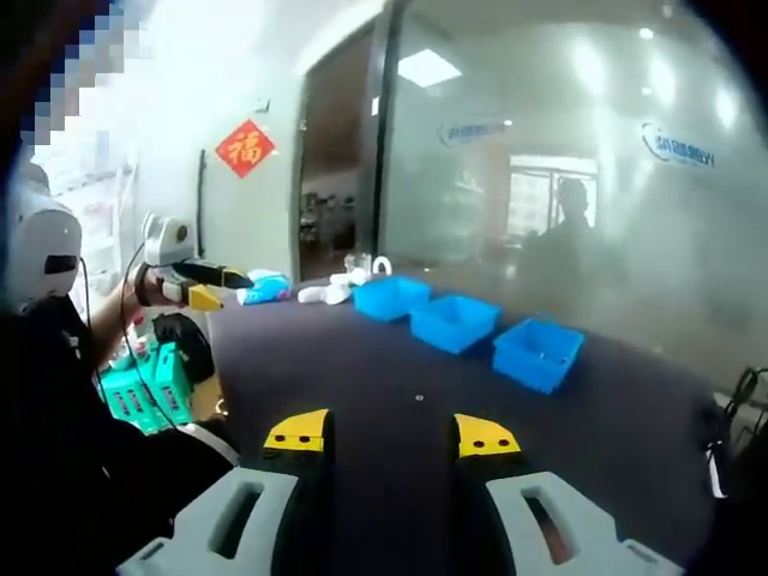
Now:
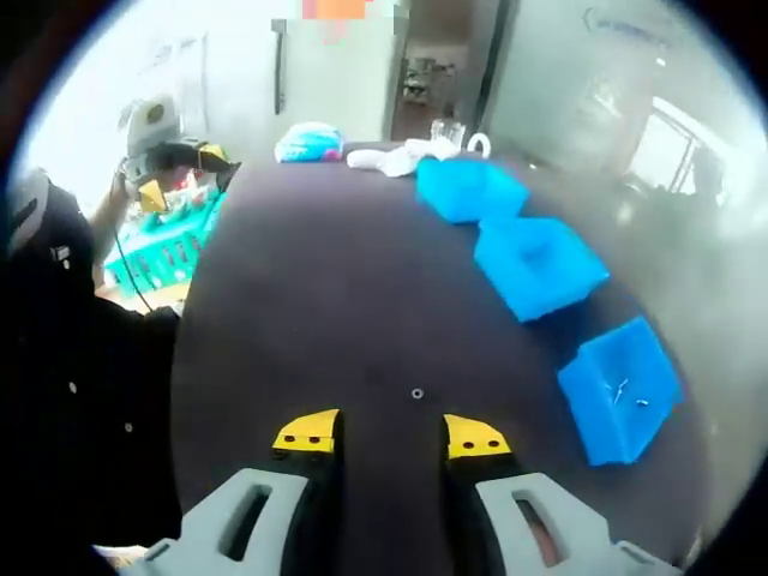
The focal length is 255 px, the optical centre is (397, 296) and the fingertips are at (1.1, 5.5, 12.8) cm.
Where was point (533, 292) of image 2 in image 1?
[459, 333]
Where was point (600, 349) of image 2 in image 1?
[512, 339]
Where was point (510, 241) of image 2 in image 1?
[432, 314]
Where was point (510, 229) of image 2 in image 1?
[429, 308]
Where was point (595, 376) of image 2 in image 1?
[521, 352]
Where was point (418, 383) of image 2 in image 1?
[415, 393]
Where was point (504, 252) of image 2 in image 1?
[431, 320]
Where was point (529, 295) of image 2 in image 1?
[457, 336]
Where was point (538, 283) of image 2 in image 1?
[460, 328]
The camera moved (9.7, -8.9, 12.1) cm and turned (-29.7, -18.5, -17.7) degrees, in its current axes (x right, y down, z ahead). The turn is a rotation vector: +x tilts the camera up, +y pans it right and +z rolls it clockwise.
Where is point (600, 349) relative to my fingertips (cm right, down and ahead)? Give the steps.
Match in image 1: (512, 339)
Lens distortion: significant, but it mostly cancels in the depth
With the camera's turn undone = (512, 339) rotated by (29.7, 18.5, 17.7) degrees = (633, 256)
Disparity in y = 256 - 349 = -93 px
Pixels from centre = 256 - 296 = -40 px
Depth = (focal length * move down - pixels from centre * move ahead) / disparity = (255 * (-8.9) - (-40) * 12.1) / (-93) = (-2269.5 - (-484)) / (-93) = -1785.5 / (-93) = 19.2 cm
Right of the camera ~ 20.5 cm
Down from the camera ~ 5.4 cm
Offset = (right, down, depth) - fingertips = (20.5, 5.4, 19.2) - (1.1, 5.5, 12.8) = (19.4, -0.1, 6.4) cm
Would the fingertips close on that exact spot? no
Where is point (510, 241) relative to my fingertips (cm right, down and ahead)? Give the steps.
Match in image 1: (432, 314)
Lens distortion: too large to triangulate
Depth by eye ~ 30.6 cm
Right of the camera ~ 14.9 cm
Down from the camera ~ -7.2 cm
Offset = (right, down, depth) - fingertips = (14.9, -7.2, 30.6) - (1.1, 5.5, 12.8) = (13.8, -12.7, 17.8) cm
Would the fingertips close on that exact spot? no
